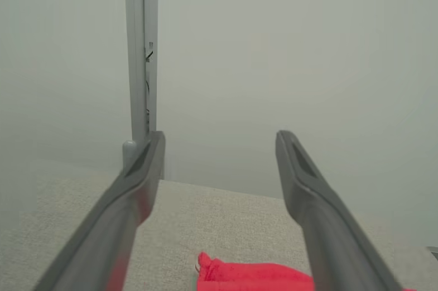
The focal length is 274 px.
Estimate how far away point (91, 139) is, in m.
0.73
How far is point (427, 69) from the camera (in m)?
0.55
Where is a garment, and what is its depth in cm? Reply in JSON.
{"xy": [249, 274], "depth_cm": 21.8}
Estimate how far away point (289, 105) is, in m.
0.62
